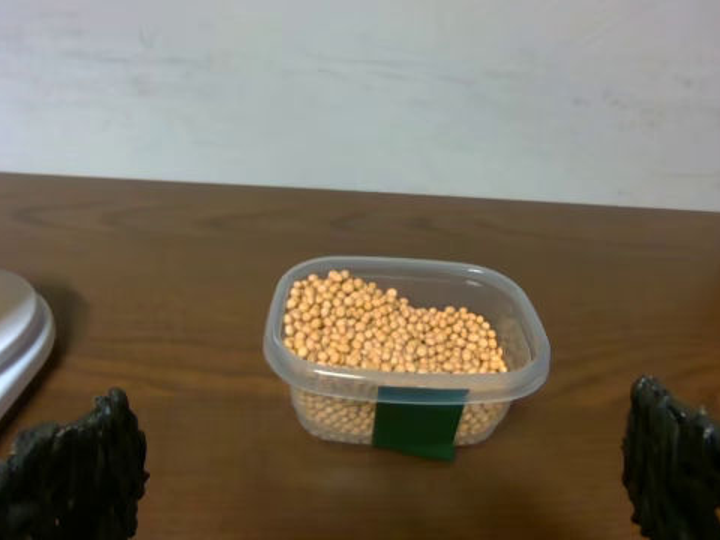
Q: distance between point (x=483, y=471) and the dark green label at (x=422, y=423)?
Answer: 53 mm
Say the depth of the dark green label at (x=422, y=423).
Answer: 268 mm
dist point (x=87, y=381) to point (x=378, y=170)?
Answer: 400 mm
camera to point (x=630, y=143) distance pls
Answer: 592 mm
